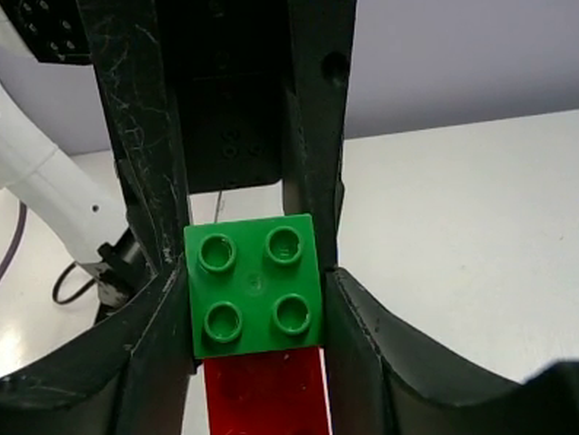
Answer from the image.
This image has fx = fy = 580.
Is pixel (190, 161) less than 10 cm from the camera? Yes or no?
no

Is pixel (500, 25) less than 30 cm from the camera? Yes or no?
no

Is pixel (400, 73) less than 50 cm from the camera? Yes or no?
no

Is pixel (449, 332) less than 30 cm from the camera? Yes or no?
no

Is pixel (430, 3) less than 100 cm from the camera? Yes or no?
yes

